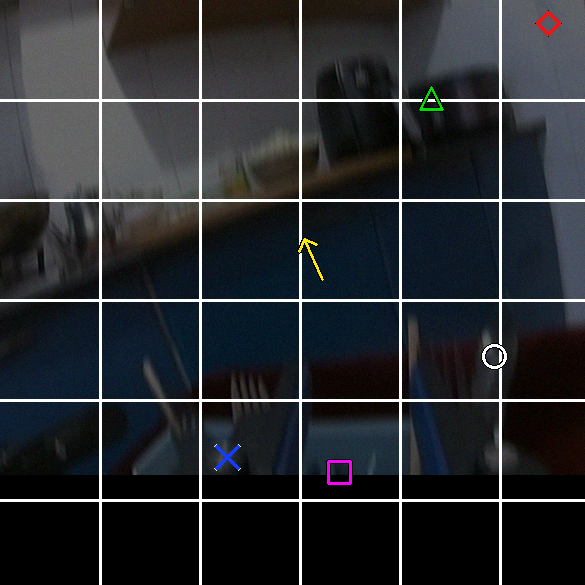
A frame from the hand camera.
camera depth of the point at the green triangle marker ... 128.2 cm
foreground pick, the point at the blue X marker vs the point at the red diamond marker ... the point at the blue X marker
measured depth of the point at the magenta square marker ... 22.4 cm
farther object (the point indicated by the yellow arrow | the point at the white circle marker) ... the point indicated by the yellow arrow
